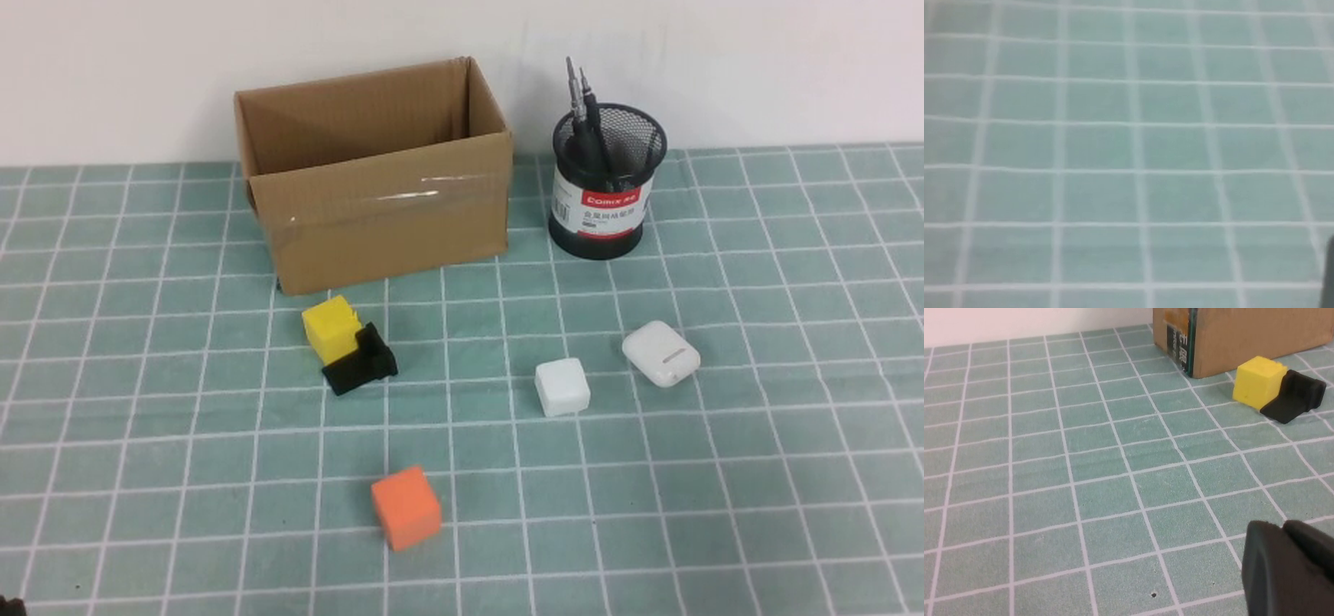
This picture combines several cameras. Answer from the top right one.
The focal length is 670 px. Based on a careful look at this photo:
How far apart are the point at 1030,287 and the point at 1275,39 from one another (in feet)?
1.160

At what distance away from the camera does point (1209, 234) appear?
483 mm

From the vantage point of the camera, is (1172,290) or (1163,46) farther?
(1163,46)

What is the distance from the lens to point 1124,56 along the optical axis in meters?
0.602

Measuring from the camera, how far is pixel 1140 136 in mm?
543

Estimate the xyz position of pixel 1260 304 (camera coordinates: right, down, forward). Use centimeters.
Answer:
(8.8, 10.1, 45.0)

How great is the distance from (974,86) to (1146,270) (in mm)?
218

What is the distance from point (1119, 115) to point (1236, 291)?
0.592ft

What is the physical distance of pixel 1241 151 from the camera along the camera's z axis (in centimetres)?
54.4

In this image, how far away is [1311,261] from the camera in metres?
0.478

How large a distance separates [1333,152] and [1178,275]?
187 millimetres

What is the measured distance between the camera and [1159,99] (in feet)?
1.874

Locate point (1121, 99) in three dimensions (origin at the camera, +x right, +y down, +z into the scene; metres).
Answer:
(-0.007, -0.046, 0.565)

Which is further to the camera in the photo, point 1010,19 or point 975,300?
point 1010,19

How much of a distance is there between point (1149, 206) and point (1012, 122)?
132 mm

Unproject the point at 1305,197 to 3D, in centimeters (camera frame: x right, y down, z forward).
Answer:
(13.7, 3.3, 51.9)

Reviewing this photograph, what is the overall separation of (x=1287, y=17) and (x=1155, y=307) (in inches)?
14.40

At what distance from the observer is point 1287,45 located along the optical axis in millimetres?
645

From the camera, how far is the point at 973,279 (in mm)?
437

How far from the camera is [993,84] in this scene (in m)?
0.558
